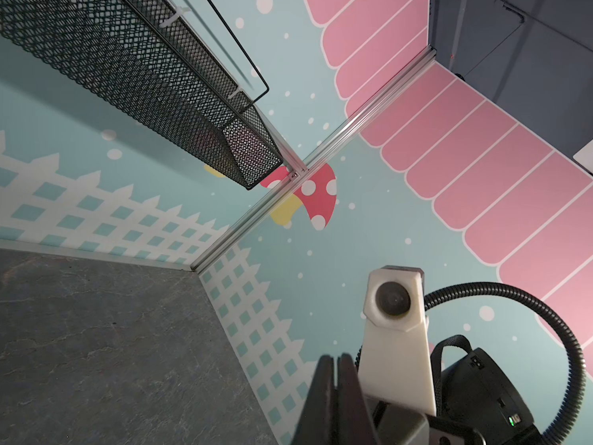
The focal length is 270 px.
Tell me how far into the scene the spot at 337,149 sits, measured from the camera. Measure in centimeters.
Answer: Around 80.3 centimetres.
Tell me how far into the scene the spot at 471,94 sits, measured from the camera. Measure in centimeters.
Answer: Around 67.2 centimetres.
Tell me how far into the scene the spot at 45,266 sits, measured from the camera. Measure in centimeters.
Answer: Around 51.1 centimetres.
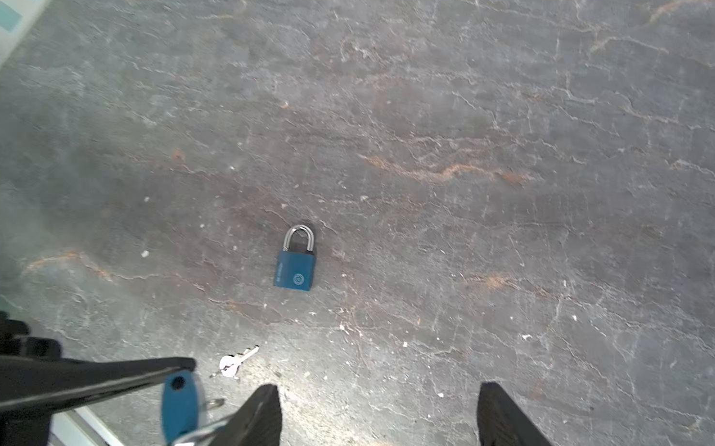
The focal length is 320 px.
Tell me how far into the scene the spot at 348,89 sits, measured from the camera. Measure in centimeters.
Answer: Around 37.2 centimetres.
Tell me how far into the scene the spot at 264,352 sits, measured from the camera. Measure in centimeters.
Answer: Around 33.6 centimetres.
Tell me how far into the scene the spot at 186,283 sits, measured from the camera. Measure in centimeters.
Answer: Around 36.6 centimetres.
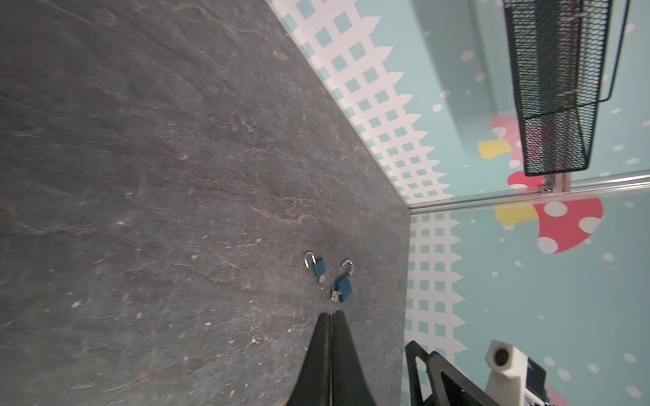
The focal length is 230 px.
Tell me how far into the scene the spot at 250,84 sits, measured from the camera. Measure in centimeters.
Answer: Around 36.7 centimetres.
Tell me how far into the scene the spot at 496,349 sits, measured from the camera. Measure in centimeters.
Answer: Around 27.6 centimetres.
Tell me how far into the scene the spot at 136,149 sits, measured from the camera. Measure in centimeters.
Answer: Around 24.0 centimetres.
